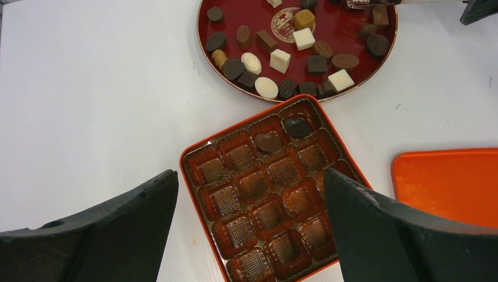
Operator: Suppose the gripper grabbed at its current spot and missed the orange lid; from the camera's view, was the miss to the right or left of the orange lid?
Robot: left
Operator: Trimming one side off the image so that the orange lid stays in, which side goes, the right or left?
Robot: left
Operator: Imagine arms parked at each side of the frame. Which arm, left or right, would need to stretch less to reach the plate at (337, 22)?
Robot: right
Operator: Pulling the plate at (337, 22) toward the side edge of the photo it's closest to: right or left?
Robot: right
